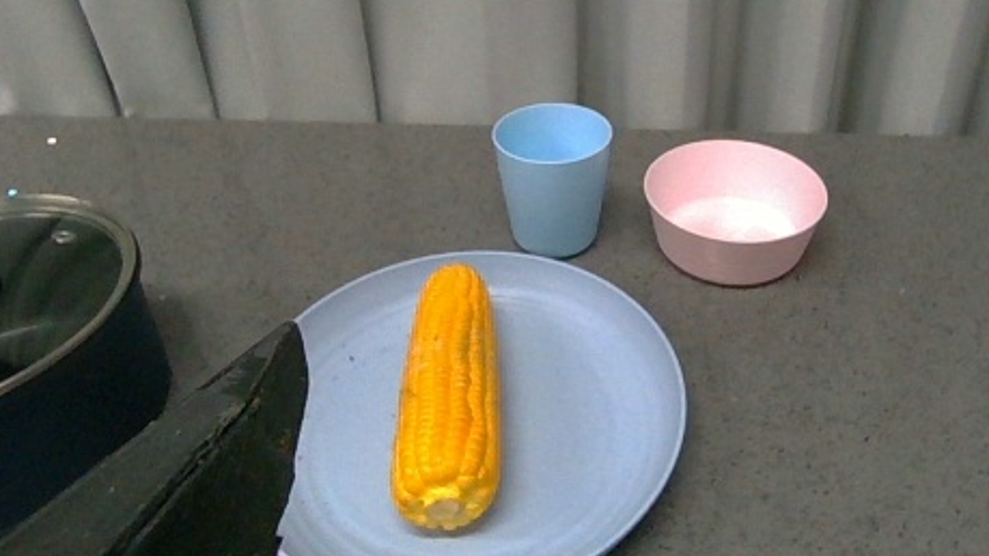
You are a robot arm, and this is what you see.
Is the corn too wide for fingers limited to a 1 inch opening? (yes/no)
Yes.
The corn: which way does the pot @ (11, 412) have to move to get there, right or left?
right
